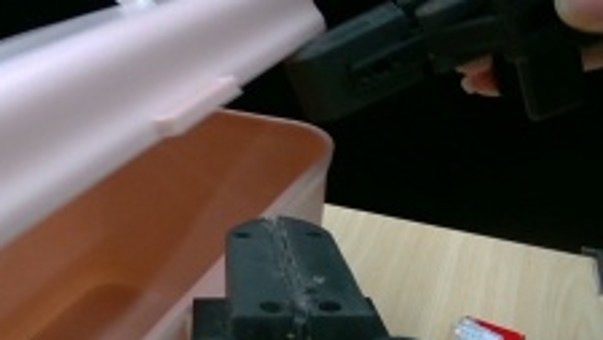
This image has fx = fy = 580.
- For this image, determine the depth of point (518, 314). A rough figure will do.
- 0.35 metres
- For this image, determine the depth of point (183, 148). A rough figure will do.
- 0.28 metres
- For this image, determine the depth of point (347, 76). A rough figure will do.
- 0.19 metres
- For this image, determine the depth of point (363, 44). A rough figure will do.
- 0.19 metres
